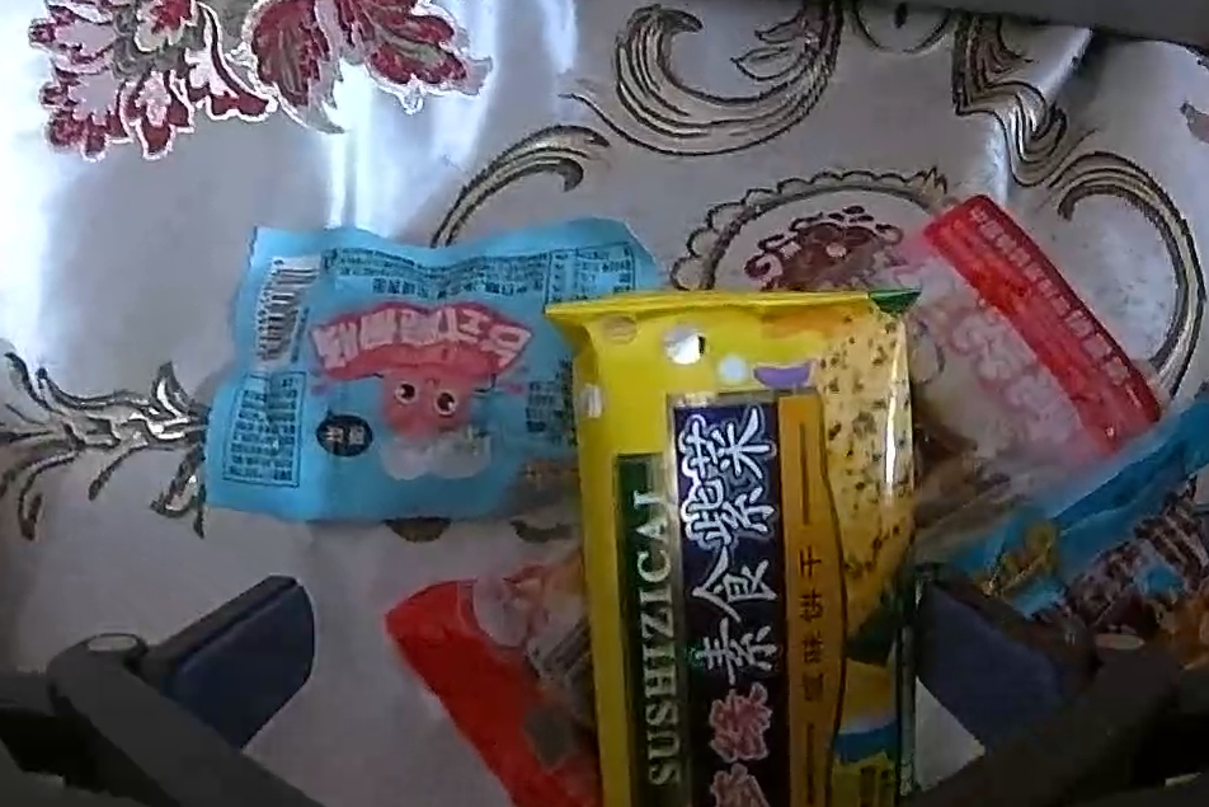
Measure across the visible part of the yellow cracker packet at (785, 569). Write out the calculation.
Real size ≈ 4.9 cm
Endpoints: (585, 571), (901, 568)
Size in pixels = √((901 − 585)² + (571 − 568)²) = 316 px
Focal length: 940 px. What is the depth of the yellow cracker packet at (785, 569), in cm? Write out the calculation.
Depth = focal length × real size ÷ size in pixels = 940 × 4.9 ÷ 316 = 14.6 cm
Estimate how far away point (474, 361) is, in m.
0.180
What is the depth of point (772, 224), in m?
0.204
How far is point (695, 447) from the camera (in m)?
0.138
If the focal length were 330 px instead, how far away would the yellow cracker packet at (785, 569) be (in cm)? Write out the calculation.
Depth = focal length × real size ÷ size in pixels = 330 × 4.9 ÷ 316 = 5.1 cm
